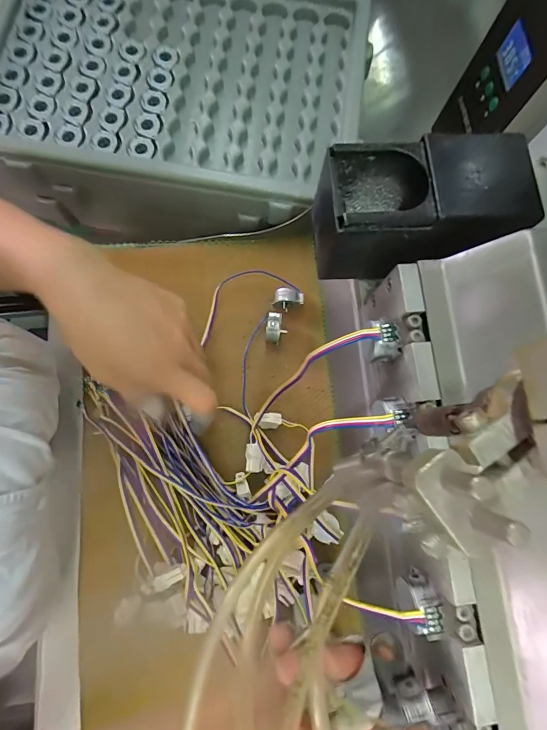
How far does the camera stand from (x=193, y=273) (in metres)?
0.365

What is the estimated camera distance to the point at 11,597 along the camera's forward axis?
20.3 cm

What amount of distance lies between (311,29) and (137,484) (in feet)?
1.790

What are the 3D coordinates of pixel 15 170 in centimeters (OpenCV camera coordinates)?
(-25.6, -19.3, 34.4)

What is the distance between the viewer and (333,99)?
1.285 ft

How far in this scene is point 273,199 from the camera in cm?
33.9

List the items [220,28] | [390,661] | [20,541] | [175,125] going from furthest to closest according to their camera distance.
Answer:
1. [220,28]
2. [175,125]
3. [20,541]
4. [390,661]

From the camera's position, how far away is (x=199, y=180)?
325mm

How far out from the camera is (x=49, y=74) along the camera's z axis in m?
0.369

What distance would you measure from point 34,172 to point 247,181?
0.214m

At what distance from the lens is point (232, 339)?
1.150 feet

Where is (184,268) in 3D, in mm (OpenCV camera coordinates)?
(-93, -101, 363)

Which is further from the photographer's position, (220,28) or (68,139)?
(220,28)

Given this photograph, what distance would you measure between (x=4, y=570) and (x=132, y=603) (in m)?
0.120

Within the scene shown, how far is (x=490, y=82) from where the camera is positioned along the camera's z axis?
1.229 feet

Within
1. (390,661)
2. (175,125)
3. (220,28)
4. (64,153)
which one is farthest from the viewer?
(220,28)

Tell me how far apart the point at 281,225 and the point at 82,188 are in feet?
0.684

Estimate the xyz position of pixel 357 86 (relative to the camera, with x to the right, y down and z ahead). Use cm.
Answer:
(9.0, -29.9, 37.2)

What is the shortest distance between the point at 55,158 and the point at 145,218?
9.2 centimetres

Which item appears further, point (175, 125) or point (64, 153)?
point (175, 125)

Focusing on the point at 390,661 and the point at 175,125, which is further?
the point at 175,125

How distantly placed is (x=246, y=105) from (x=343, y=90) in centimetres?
11.0

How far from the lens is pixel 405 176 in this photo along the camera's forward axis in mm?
217
